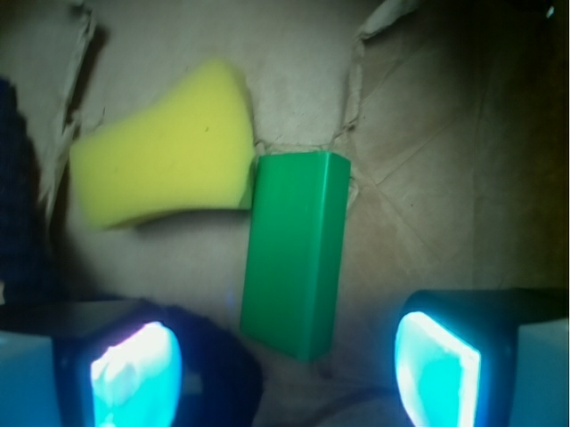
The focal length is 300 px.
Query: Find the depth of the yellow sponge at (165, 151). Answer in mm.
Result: Roughly 82 millimeters.
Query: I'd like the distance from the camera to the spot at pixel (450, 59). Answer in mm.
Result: Roughly 102 millimeters.
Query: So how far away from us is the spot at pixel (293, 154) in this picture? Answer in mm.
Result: Roughly 90 millimeters.
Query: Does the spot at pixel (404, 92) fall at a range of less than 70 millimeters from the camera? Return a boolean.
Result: False
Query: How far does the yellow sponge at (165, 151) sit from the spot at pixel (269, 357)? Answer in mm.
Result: Roughly 79 millimeters.
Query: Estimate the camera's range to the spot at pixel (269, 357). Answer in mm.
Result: Roughly 105 millimeters.
